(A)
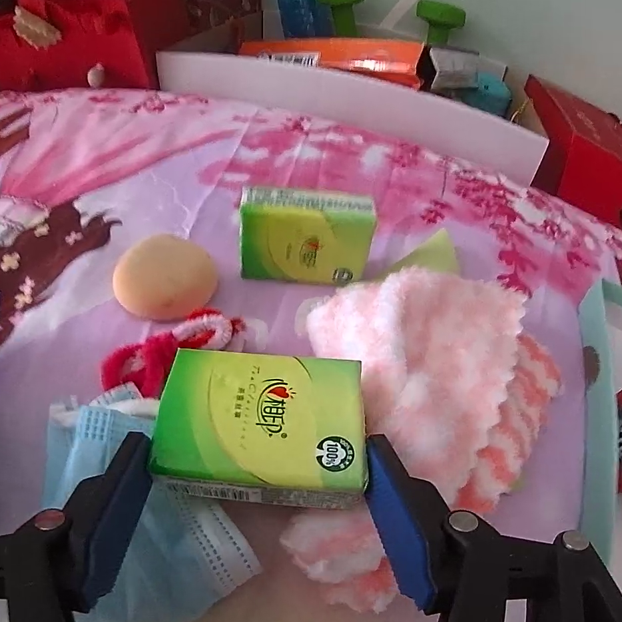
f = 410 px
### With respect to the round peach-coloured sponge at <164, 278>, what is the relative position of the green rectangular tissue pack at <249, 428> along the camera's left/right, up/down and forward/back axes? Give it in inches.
right 1.6 inches, down 2.1 inches and back 2.9 inches

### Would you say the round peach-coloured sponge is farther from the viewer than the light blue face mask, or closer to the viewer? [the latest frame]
farther

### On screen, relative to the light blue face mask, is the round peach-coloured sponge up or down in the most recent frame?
up

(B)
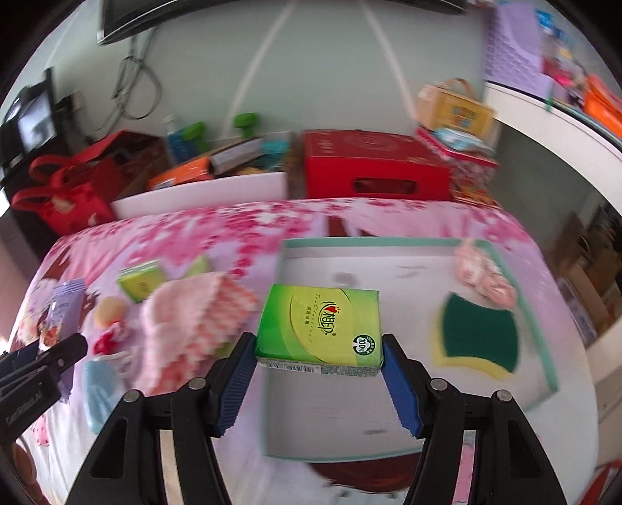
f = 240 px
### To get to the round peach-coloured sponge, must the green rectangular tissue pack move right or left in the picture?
left

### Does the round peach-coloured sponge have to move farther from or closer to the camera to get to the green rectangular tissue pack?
closer

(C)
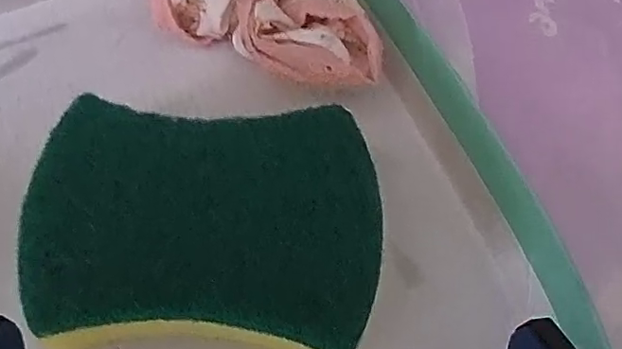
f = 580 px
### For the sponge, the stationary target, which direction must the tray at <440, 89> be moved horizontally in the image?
left

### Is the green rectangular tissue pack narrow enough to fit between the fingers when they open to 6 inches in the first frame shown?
yep

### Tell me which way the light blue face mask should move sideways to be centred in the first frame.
right

